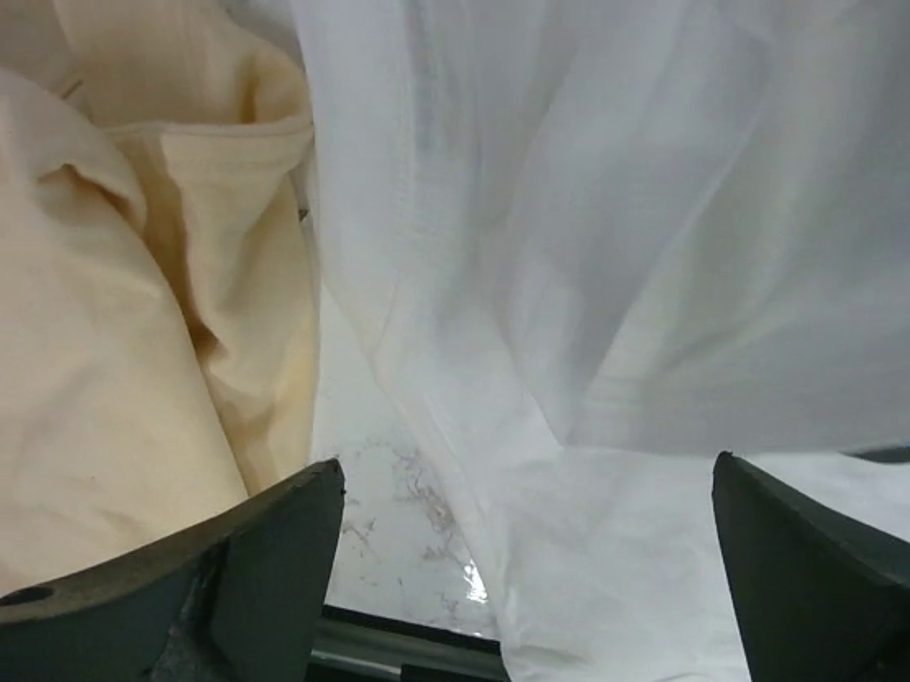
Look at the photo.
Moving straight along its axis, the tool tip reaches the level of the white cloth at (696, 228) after 6.4 cm.
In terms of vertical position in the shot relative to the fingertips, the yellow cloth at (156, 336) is further up.
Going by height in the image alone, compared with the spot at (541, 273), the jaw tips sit lower.
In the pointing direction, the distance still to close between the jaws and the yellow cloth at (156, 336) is 3.7 cm.
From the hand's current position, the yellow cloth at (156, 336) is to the left.
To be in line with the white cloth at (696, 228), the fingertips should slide 4.6 cm right.
